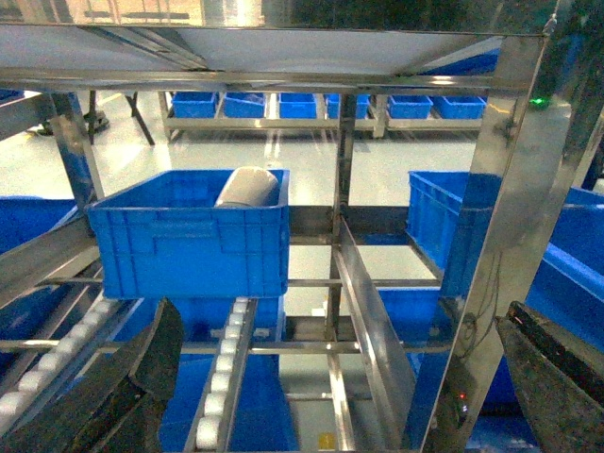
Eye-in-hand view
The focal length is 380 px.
1. How much lateral travel brings the tool tip in line with the stainless-steel rack at column 514, row 226?
10.4 cm to the right
2. How much lateral travel brings the tool tip in line with the roller rails at column 225, row 377?
11.5 cm to the left
3. With 18 cm more along my pointing direction, would I still be short of the stainless-steel rack at column 514, row 226? Reply YES or NO.
NO
4. how far ahead of the gripper tips is the roller rails at column 225, row 377 along its axis
roughly 24.9 cm
